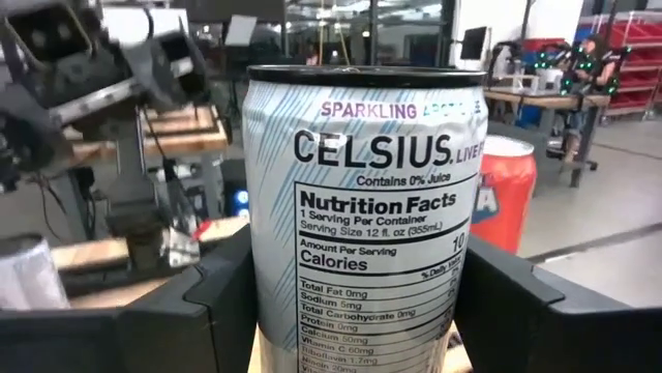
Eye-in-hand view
Input: Is moving up or moving down in the wrist cam view what aims the gripper at the dark lid seen at (380, 77)?
Output: up
Input: How far back from the lens is the dark lid seen at (380, 77), in mm? A rough figure will do. Say it as you would aloud.
Output: sixty-one millimetres
